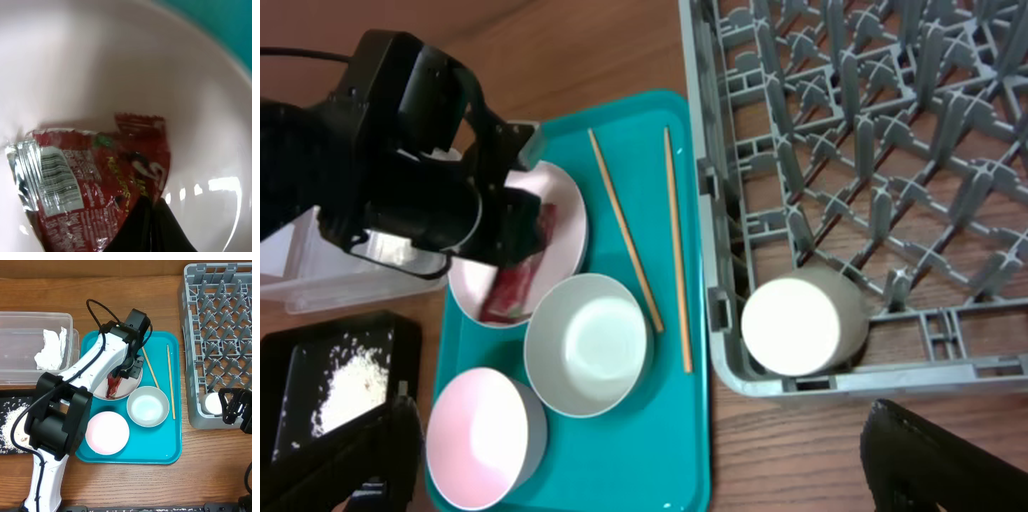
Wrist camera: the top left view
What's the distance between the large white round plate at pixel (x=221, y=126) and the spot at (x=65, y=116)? 2.7 inches.
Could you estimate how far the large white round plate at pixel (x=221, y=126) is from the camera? 3.6 inches.
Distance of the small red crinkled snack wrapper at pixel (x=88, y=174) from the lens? 4.2 inches.
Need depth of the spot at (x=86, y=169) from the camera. 4.1 inches.
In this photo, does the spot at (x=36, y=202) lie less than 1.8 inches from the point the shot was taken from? No.
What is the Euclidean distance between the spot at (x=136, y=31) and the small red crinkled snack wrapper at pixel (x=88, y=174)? 2.5 inches.
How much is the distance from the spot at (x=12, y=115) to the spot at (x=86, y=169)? 1.6 inches.
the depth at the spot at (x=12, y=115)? 4.2 inches.
